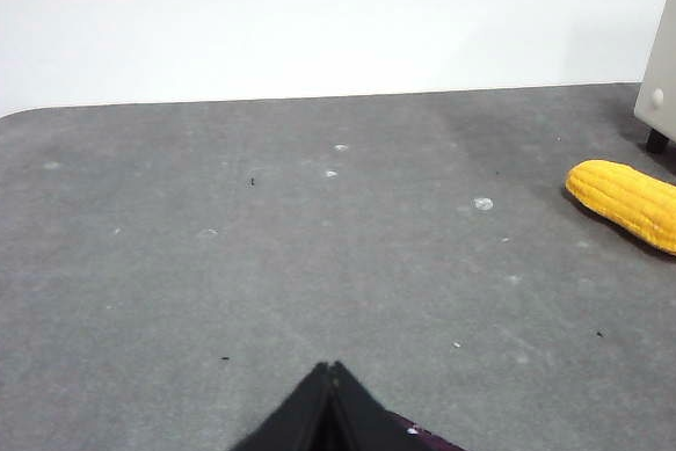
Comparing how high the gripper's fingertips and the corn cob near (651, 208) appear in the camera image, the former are lower.
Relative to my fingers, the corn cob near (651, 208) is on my right.
